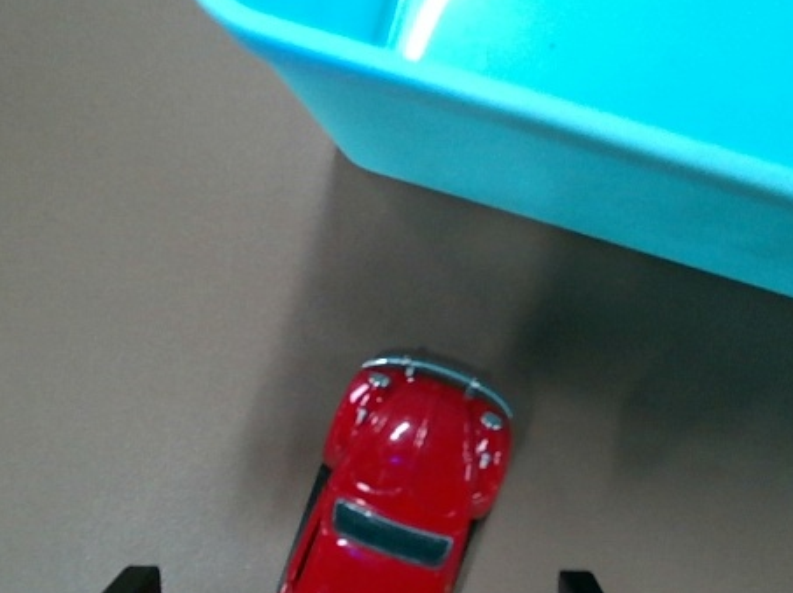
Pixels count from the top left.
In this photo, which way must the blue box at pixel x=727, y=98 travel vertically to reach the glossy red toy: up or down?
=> down
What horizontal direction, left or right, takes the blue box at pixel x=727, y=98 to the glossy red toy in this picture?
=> left
